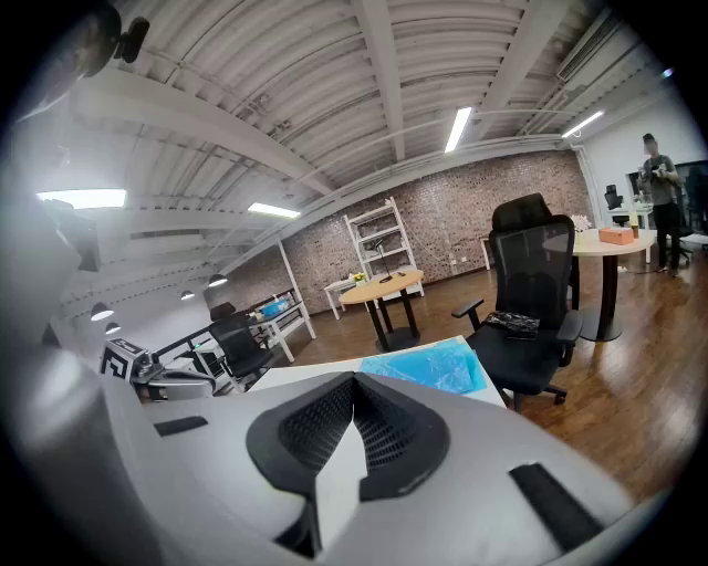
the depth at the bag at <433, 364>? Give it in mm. 405 mm
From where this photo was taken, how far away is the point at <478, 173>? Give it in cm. 276.8 cm
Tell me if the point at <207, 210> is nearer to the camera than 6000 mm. yes
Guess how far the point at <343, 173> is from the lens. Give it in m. 3.197 m
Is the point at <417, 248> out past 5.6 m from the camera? no
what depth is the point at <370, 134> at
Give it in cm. 217.9 cm
